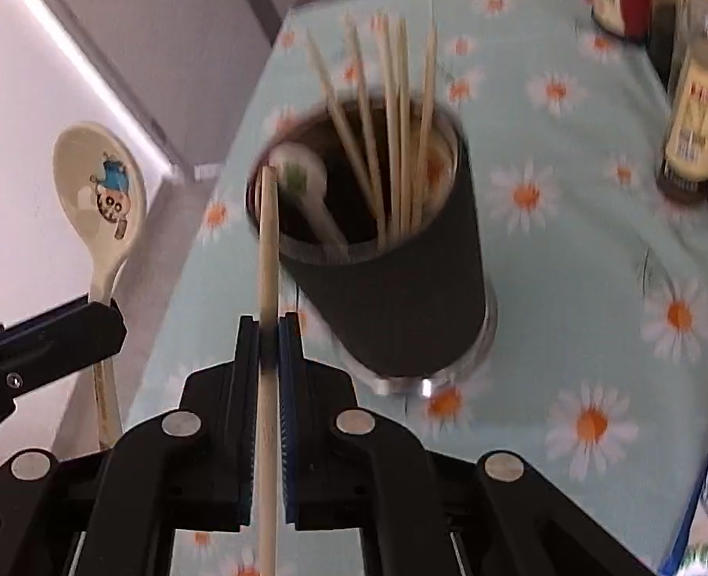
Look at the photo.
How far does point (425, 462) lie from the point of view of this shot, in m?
Around 0.077 meters
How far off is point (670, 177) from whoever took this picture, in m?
Around 0.306 meters
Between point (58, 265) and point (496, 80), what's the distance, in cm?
Around 151.9 centimeters
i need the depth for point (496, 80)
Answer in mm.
Around 441 millimeters
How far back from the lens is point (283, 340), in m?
Around 0.111 meters
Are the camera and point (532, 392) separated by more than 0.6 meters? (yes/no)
No
